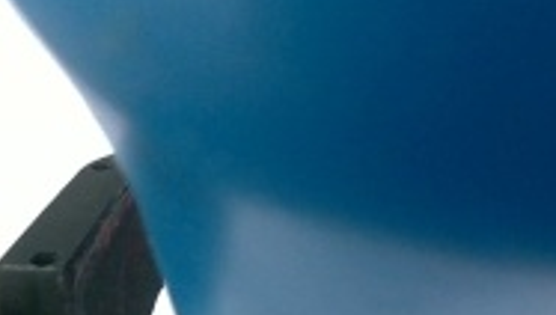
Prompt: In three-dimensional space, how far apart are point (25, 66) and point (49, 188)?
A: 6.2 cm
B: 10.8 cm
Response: A

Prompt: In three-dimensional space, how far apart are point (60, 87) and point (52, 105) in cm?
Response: 0.9 cm.

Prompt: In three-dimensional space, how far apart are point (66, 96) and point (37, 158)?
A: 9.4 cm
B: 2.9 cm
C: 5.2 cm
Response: B

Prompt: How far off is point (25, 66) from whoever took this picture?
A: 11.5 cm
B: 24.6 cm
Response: B

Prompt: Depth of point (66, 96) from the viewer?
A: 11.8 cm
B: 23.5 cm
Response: B

